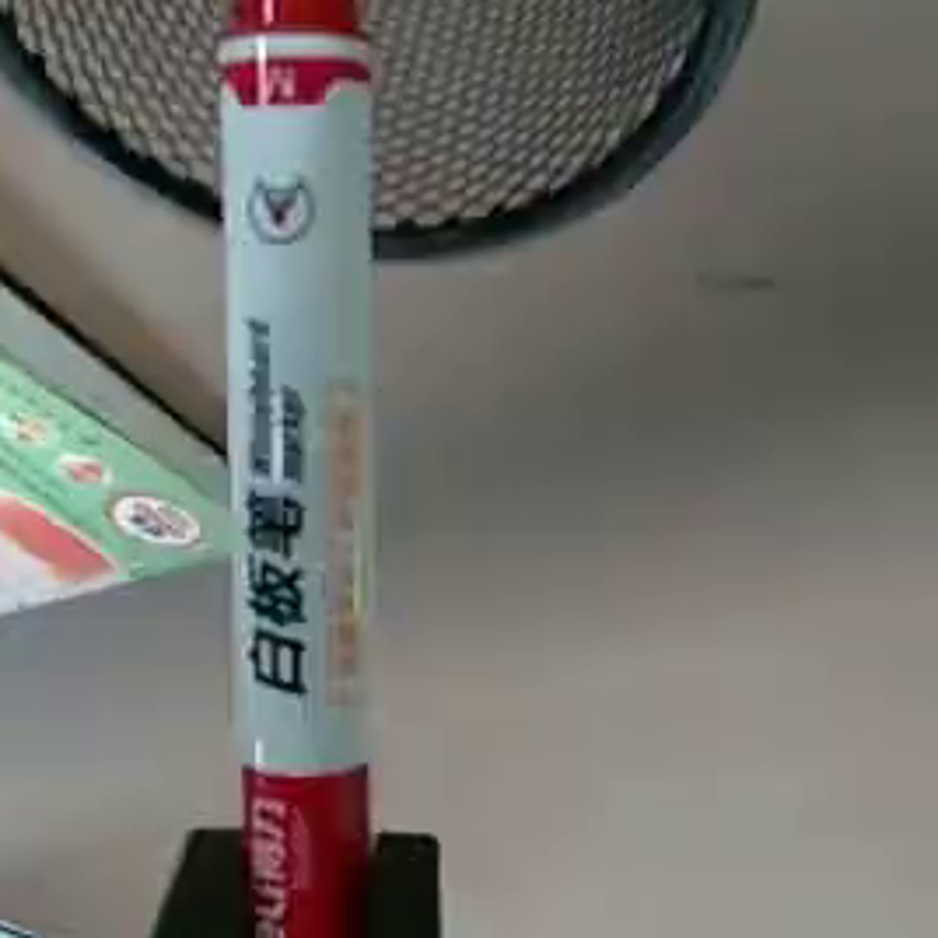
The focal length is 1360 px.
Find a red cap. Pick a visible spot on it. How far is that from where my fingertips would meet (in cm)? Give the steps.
Where the fingertips would meet: pixel (315, 901), depth ≈ 15.6 cm
Red cap: pixel (278, 5), depth ≈ 11.8 cm
Ahead = object depth − fingertip depth = 11.8 − 15.6 = -3.8 cm
Right of the fingertips ≈ -0.1 cm
Down from the fingertips ≈ -9.0 cm
Distance = √(ahead² + right² + down²) = √((-3.8)² + (-0.1)² + (-9.0)²) = 9.8 cm
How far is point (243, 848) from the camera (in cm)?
14.1
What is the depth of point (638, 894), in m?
0.625
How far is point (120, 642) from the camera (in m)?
0.501
